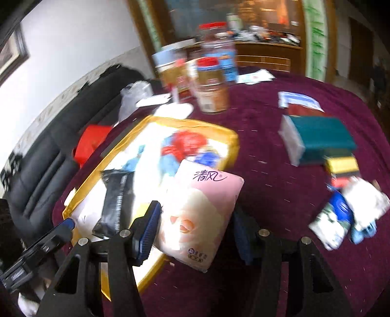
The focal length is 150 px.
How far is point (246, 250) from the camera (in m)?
0.07
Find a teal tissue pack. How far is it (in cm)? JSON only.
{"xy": [317, 139], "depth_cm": 17.7}
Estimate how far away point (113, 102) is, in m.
1.07
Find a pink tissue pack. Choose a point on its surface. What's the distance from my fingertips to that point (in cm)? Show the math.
Where the fingertips would meet: at (195, 205), depth ≈ 12.9 cm
Pink tissue pack: at (200, 214), depth ≈ 9.2 cm
Forward = object depth − fingertip depth = 9.2 − 12.9 = -3.7 cm
Right of the fingertips ≈ 0.3 cm
Down from the fingertips ≈ -0.4 cm
Distance = √(forward² + right² + down²) = √((-3.7)² + 0.3² + (-0.4)²) = 3.7 cm
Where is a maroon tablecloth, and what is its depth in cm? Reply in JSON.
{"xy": [280, 183], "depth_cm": 20.6}
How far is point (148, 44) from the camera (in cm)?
115.7
